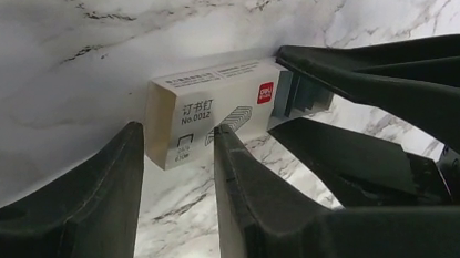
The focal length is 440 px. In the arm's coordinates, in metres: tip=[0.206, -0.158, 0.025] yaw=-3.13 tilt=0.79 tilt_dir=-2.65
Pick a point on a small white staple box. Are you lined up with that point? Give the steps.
Small white staple box: at (232, 94)
Going straight down, the gripper lands at: (178, 133)
Error right in the image ≈ 0.025 m
Error up in the image ≈ 0.006 m
Image right, in the arm's axes = (cos(yaw), sin(yaw)) = (cos(-3.13), sin(-3.13)) = (-1.000, -0.012)
Image up, in the arm's axes = (-sin(yaw), cos(yaw)) = (0.012, -1.000)
Move = error right · image right + error up · image up = 0.025 · (-1.000, -0.012) + 0.006 · (0.012, -1.000) = (-0.025, -0.006) m
Goal = tip + move = (0.206, -0.158) + (-0.025, -0.006) = (0.181, -0.164) m
Length of the move = √((-0.025)² + (-0.006)²) = 0.026 m
Lined up (within 0.02 m)? 0.026 ≥ 0.02, so no
